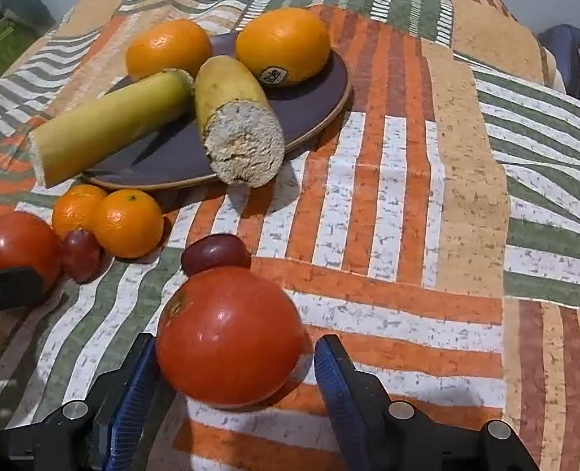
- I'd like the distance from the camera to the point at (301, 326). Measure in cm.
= 11.0
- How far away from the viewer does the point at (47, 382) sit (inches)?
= 4.5
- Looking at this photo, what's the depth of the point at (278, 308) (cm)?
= 10.4
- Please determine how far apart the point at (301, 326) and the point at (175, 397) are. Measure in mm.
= 51
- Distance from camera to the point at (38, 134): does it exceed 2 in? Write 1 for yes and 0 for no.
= 1
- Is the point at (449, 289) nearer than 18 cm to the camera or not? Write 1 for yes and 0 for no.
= 1
